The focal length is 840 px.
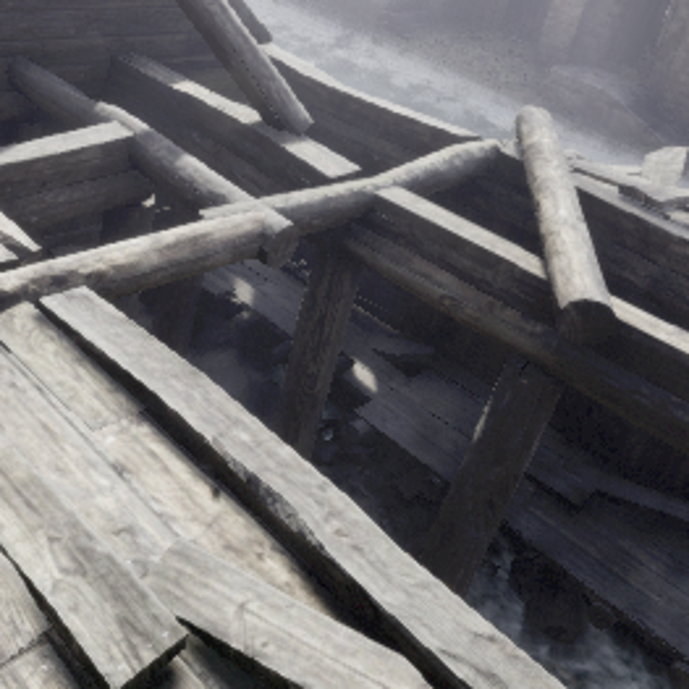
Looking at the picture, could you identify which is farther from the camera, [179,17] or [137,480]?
[179,17]

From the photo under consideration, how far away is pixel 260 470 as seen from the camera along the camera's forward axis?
15.5ft

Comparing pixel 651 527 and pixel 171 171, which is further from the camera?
pixel 651 527

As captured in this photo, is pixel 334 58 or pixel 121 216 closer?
pixel 121 216

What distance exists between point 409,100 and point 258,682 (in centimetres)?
2723

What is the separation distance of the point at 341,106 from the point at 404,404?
4168mm

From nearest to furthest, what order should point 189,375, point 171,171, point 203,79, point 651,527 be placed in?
point 189,375
point 171,171
point 651,527
point 203,79

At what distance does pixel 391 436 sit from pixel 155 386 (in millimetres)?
5512

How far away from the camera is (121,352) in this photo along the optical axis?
5250 millimetres

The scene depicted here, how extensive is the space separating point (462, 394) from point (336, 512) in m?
6.95

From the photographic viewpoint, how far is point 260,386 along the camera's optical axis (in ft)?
43.7

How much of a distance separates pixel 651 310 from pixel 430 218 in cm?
308

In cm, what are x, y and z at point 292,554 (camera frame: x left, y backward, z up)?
(30, -447, -104)

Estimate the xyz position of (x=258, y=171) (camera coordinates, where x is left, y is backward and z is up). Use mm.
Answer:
(1004, -9267, 1974)

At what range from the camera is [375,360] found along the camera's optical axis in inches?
458

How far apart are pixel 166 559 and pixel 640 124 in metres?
27.0

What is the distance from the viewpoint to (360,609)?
4.27 meters

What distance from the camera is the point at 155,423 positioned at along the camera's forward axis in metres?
4.98

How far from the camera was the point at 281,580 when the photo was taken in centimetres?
431

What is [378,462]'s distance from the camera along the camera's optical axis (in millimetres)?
12601

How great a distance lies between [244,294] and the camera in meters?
12.2

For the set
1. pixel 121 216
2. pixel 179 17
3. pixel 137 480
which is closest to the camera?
pixel 137 480

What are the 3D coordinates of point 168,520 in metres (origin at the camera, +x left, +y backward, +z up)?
(0.93, -4.42, -0.89)
